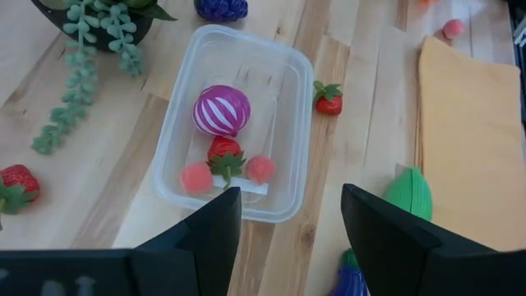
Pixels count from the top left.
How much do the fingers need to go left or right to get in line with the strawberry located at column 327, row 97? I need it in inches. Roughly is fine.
Right by 2 inches
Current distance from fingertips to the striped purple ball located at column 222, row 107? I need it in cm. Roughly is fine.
Approximately 14 centimeters
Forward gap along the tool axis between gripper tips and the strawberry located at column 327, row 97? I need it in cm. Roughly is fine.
Approximately 20 centimeters
